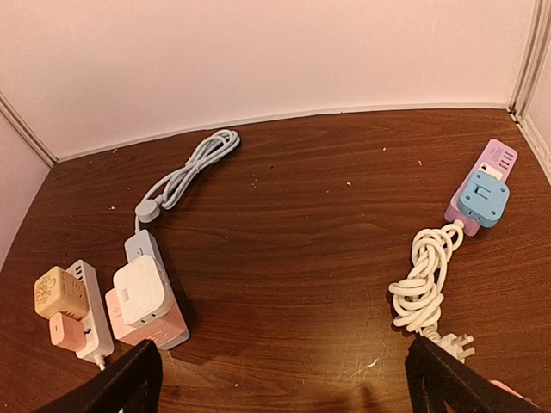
Need depth of the spot at pixel x=432, y=392 from the camera. Measure in centimeters. Answer in a sentence. The depth of the spot at pixel x=432, y=392 is 7.5 cm.
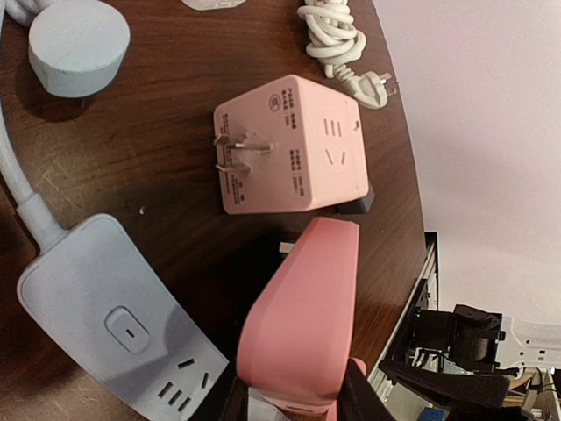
Need depth of the spot at pixel x=280, y=354 from the camera. Measure in centimeters. Answer in a sentence. The depth of the spot at pixel x=280, y=354 is 7.3 cm.
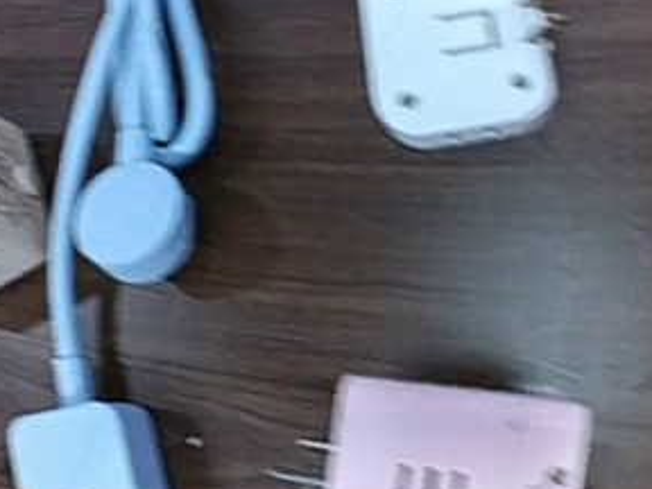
Need depth of the spot at pixel x=372, y=193 from the camera. Measure in centimeters. Answer in a sentence. The depth of the spot at pixel x=372, y=193 is 25.1 cm.
